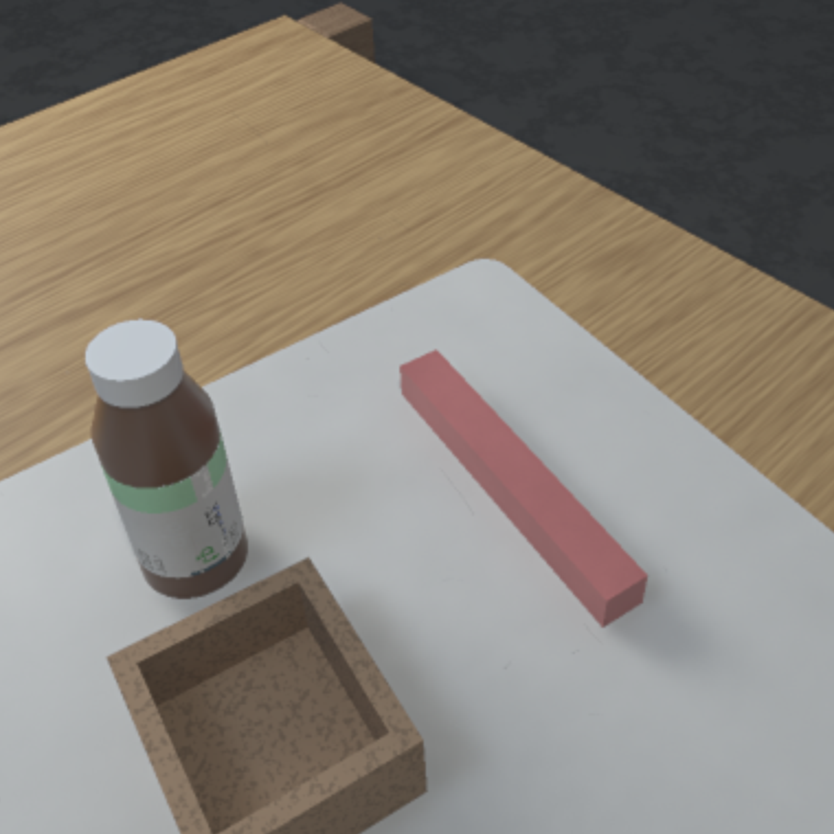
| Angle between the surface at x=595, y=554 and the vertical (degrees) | 90 |
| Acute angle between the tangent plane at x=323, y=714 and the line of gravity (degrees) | 90 |
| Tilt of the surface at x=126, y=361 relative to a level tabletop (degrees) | 0 |
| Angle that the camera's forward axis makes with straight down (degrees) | 43 |
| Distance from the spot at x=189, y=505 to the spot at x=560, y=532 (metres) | 0.15 |
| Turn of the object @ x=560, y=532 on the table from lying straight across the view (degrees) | 58 |
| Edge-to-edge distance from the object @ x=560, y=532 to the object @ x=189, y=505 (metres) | 0.10 |
